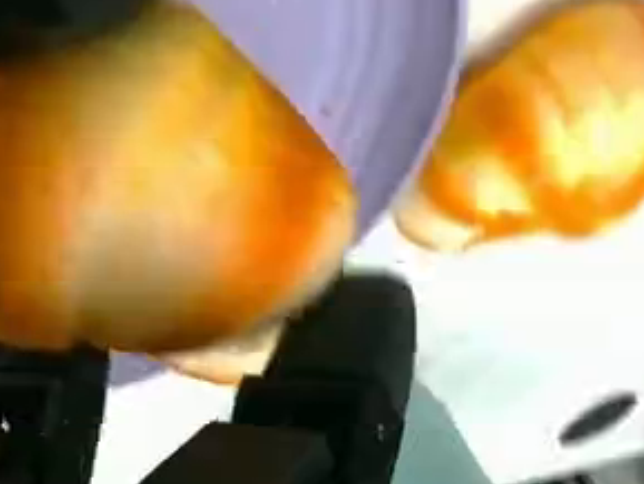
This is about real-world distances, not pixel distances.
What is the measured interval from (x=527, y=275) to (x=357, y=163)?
6.25 inches

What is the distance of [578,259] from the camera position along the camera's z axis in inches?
15.95

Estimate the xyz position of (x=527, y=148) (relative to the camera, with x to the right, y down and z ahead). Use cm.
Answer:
(5.9, -2.6, 26.4)

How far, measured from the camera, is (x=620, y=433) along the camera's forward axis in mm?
640

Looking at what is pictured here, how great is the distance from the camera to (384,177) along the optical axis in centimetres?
26.0

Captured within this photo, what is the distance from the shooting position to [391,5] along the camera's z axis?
0.757 feet

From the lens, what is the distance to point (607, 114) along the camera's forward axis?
0.26 meters

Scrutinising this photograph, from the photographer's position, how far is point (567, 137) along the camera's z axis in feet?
0.86

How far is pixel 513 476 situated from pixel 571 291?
231 mm

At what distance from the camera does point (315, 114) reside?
255 mm

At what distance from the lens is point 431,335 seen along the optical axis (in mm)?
399

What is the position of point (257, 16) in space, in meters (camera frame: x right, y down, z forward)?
(-0.017, -0.056, 0.226)

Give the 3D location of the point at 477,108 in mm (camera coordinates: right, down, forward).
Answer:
(45, -38, 267)

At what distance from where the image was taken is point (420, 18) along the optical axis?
230 millimetres
